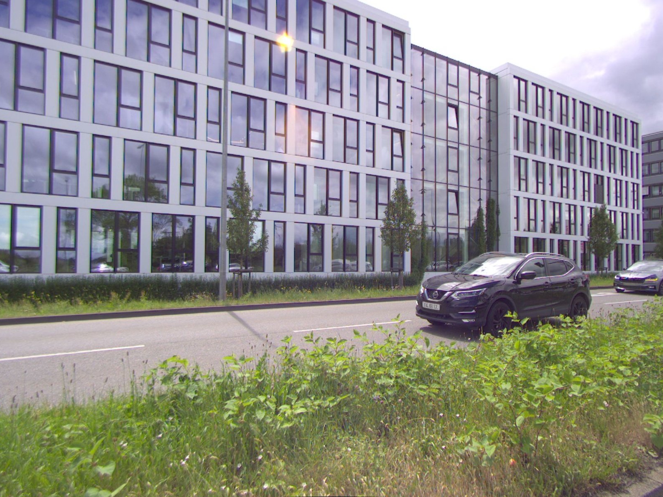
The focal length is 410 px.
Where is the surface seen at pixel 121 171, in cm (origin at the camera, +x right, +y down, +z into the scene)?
(-1052, -373, 2065)

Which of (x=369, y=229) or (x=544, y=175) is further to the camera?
(x=544, y=175)

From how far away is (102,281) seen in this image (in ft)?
62.5

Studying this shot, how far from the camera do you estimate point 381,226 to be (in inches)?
934

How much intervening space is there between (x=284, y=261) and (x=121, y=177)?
9.74m

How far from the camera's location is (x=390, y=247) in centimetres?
2379

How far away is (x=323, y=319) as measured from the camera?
9.15m

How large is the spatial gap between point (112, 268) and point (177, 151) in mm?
6640

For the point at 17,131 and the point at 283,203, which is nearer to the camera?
the point at 17,131

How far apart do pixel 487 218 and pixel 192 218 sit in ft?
84.6

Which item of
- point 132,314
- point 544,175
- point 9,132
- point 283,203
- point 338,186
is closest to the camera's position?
point 132,314

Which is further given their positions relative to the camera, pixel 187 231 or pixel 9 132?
pixel 187 231

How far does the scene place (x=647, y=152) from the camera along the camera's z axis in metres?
63.1

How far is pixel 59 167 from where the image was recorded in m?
19.4

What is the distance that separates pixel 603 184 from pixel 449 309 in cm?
4691

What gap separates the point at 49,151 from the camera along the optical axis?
19.1 m

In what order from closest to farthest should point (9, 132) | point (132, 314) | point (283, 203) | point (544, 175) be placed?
point (132, 314) → point (9, 132) → point (283, 203) → point (544, 175)

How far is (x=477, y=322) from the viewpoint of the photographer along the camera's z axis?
29.1ft

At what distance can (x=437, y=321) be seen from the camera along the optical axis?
9.00 metres

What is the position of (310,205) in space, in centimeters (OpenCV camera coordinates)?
(-130, -263, 2593)

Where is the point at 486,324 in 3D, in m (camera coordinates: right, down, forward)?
(3.31, 1.57, 8.66)

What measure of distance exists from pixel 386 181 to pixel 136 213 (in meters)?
16.7

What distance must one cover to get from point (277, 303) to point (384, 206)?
44.7ft
